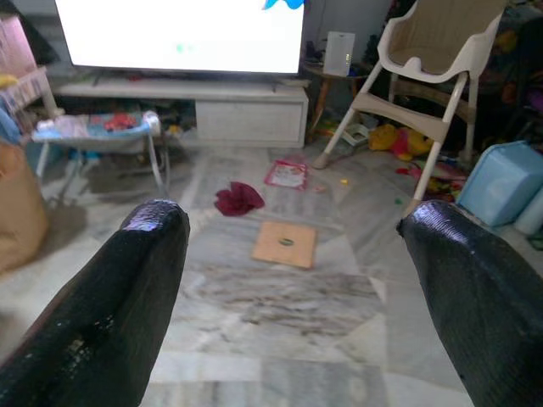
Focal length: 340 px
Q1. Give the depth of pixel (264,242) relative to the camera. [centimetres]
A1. 126 cm

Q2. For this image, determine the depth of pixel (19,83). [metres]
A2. 1.35 m

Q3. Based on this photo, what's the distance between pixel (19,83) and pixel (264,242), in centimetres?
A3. 114 cm

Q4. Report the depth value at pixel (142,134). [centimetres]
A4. 124 cm

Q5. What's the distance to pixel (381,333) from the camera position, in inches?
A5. 39 in

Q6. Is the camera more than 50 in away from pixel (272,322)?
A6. no

